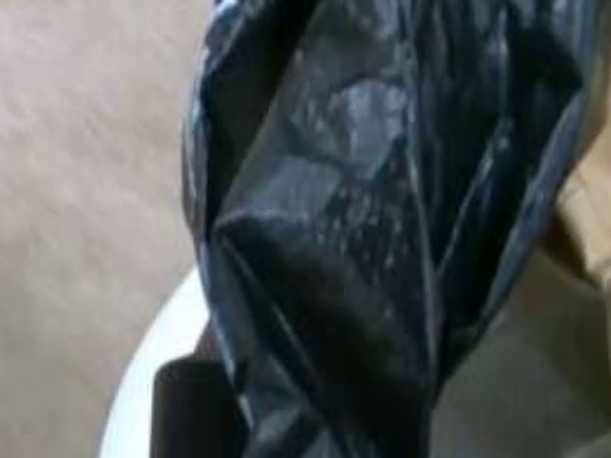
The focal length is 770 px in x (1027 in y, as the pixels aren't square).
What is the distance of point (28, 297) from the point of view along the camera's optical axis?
50.5 cm

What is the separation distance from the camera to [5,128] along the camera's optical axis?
557 mm

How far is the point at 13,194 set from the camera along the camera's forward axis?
0.535 m

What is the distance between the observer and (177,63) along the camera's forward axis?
658mm

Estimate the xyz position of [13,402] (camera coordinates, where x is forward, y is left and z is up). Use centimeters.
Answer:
(46.7, 18.9, -8.3)

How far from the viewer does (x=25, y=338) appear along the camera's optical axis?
49.0 cm

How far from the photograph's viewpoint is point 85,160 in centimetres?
57.5

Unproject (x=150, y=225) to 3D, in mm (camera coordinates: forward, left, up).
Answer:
(572, 118, 2)

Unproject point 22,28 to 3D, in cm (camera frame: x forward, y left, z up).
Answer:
(60.8, 22.9, 12.2)

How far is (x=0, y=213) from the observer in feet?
1.722

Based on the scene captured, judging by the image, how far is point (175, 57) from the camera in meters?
0.660

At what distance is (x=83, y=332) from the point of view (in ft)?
1.674

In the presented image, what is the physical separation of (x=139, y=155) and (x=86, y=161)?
44mm
